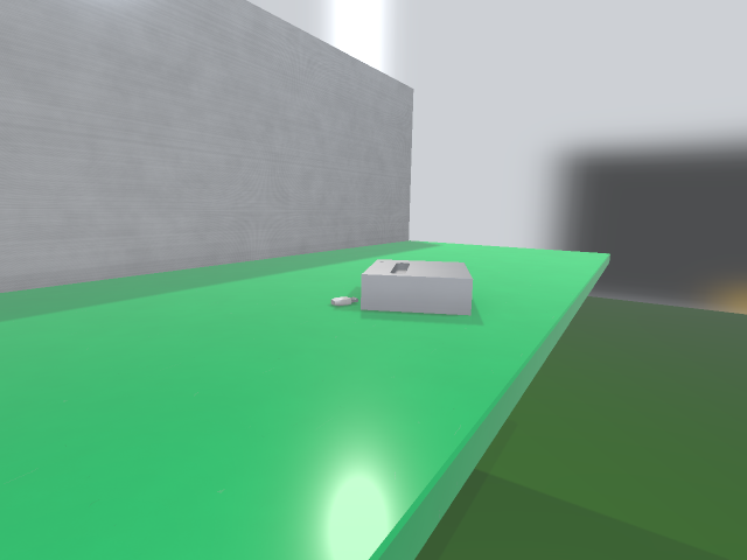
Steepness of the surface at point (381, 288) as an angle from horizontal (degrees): 90
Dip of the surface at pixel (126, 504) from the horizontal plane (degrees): 0
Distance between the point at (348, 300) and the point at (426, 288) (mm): 107
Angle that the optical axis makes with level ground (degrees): 10
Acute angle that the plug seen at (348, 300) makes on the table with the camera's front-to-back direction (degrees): 55
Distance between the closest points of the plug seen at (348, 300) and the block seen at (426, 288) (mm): 9
